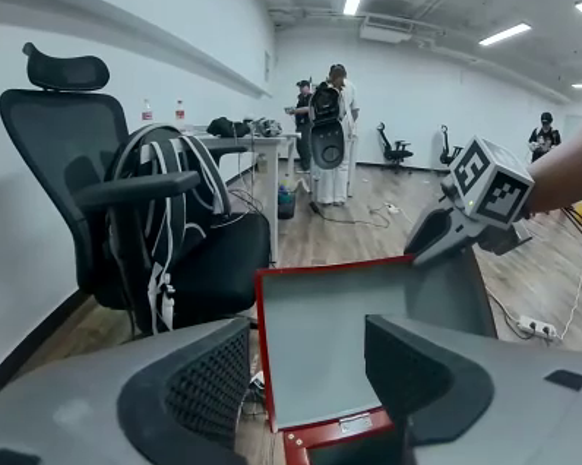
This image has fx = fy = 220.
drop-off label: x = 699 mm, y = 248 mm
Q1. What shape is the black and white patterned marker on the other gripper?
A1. A cube

Q2. Is the point located at 323,341 nearer to the point the photo was taken from than point 338,203? (yes/no)
A2. yes

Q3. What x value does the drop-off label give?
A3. The drop-off label gives an x value of 699 mm.

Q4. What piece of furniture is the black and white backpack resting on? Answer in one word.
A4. Chair

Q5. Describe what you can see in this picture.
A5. A gripper's jaws are in front of an open red-edged box with a pale inside, while another gripper with a patterned marker cube touches its edge, in a white-walled room with office chairs, a table and several people.

